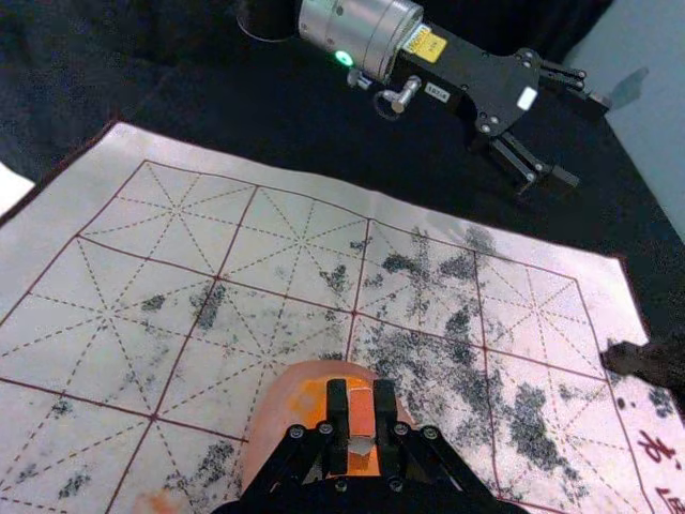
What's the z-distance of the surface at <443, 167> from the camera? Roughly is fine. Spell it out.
Four hundred forty-four millimetres

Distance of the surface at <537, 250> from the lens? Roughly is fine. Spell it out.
Three hundred ninety-one millimetres

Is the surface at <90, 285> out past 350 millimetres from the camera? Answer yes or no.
No

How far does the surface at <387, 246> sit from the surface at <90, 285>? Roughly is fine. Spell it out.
Two hundred sixteen millimetres

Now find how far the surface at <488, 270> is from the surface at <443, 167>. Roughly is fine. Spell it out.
One hundred thirty-seven millimetres

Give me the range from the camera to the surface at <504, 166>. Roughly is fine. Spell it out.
Two hundred seventy-five millimetres

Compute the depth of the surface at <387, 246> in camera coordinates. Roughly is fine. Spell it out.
Three hundred forty-nine millimetres

